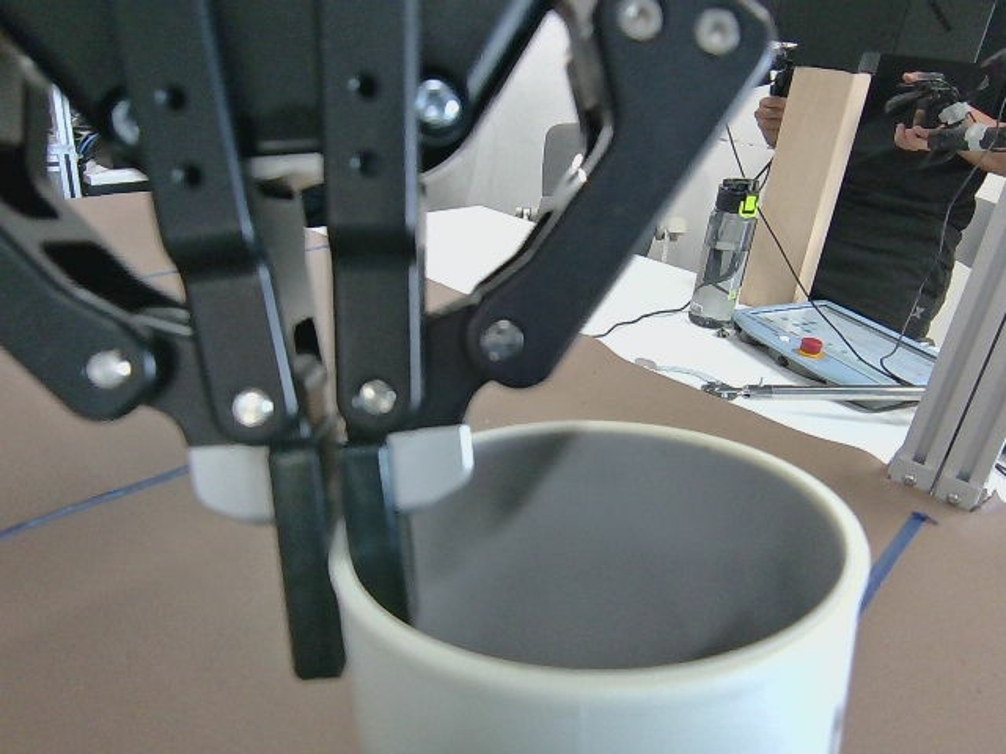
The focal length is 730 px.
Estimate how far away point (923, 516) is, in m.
0.553
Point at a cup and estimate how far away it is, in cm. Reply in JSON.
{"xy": [634, 588], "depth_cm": 15.7}
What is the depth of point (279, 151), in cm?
10.1
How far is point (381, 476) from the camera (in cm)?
11.0
